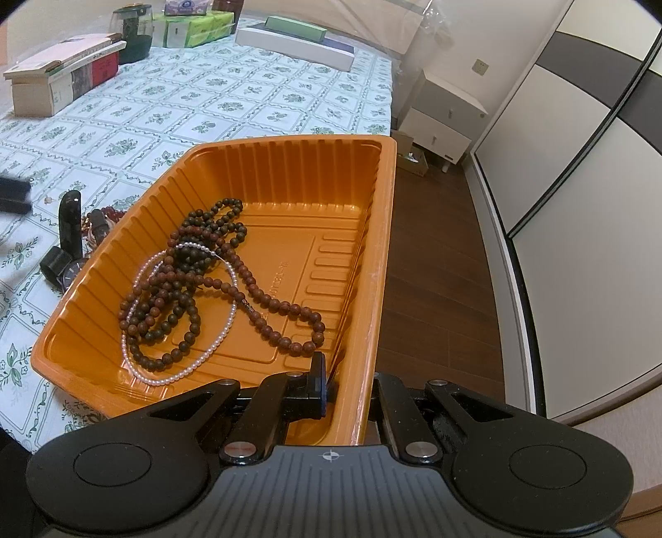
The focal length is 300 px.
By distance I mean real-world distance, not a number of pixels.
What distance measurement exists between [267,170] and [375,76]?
33.15 inches

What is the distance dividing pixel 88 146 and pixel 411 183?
1.46 metres

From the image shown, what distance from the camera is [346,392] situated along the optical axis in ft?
0.35

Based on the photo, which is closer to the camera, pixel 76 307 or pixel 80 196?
pixel 76 307

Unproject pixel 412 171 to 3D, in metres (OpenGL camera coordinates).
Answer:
(0.453, 0.631, -1.582)

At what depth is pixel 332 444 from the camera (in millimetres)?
91

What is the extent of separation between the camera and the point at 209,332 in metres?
0.21

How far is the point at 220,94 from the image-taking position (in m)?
0.48

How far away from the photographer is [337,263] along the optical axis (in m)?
0.25

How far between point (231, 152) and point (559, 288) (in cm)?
112.4

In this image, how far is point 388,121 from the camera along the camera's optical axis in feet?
1.90

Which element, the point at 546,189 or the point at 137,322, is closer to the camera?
the point at 137,322

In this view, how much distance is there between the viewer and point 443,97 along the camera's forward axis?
4.450ft

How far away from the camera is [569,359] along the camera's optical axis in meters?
0.76

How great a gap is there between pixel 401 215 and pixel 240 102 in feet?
3.17

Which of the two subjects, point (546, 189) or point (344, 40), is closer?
point (546, 189)

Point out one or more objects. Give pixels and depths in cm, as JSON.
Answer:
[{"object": "orange tray", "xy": [383, 248], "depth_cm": 16.2}]

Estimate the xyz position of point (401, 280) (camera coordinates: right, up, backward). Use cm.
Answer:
(25.7, 2.3, -109.6)
